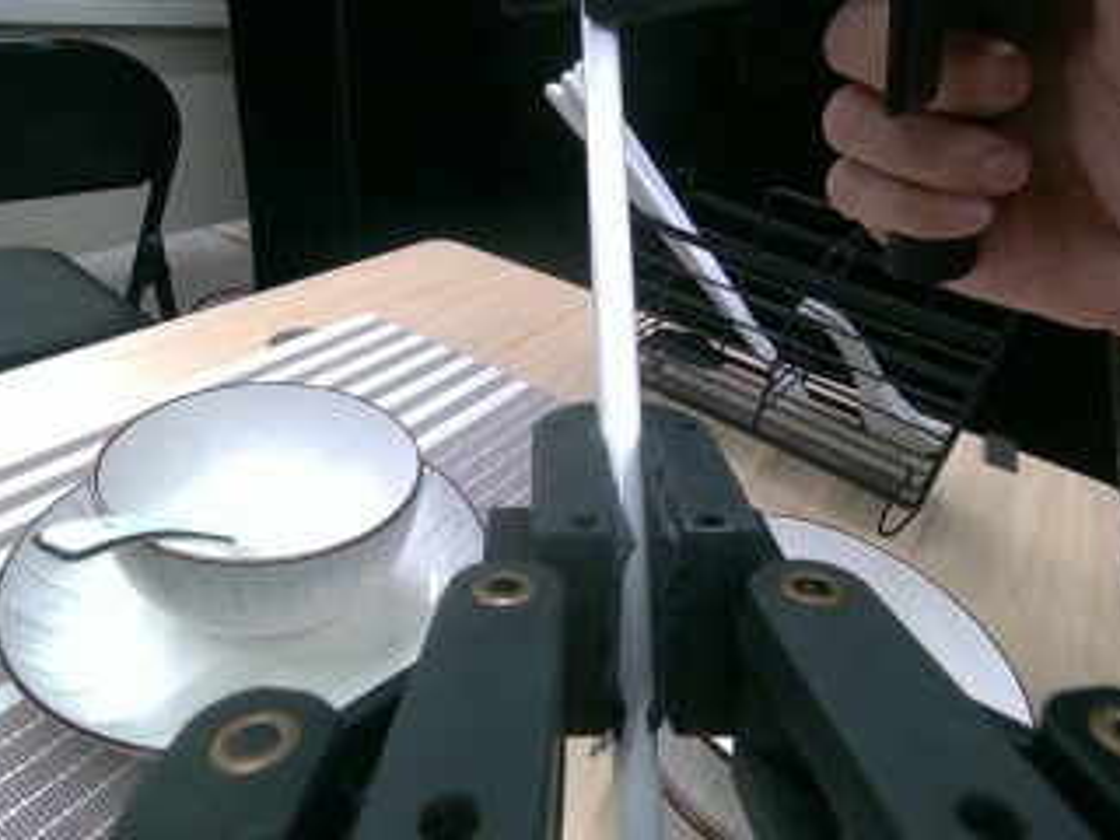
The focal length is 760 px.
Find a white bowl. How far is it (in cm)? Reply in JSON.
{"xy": [281, 463], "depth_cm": 32.9}
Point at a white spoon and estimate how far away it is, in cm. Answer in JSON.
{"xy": [82, 537], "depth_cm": 21.3}
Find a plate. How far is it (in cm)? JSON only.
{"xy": [124, 670], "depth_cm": 27.8}
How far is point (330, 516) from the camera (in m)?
0.32
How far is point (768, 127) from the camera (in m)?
1.03
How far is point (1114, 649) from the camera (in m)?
0.38
